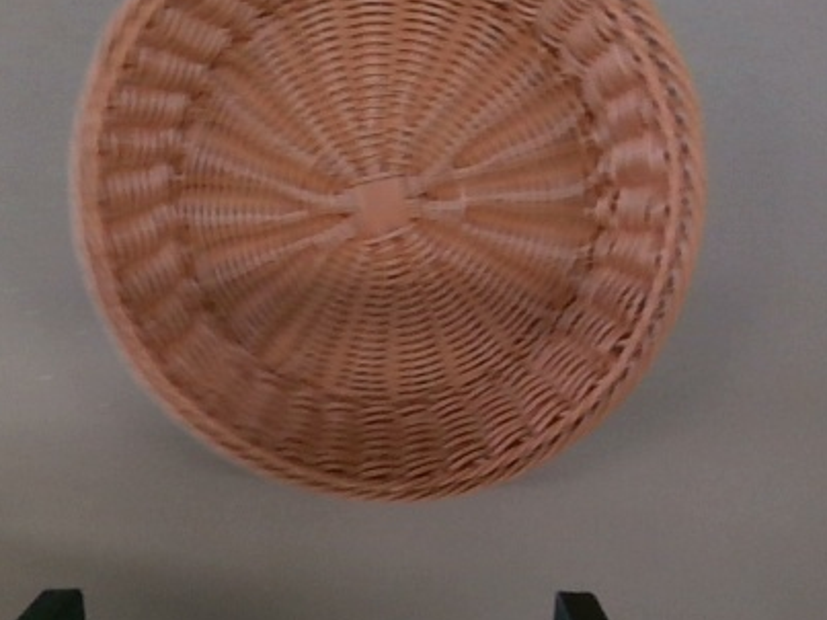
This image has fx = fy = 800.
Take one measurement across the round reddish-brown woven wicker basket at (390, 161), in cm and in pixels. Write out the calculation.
Actual size ≈ 28.6 cm
Edges: (76, 179), (700, 179)
Size in the image = 700 − 76 = 624 px
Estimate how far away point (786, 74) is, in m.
0.395
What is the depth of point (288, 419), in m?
0.428
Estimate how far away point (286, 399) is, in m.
0.435
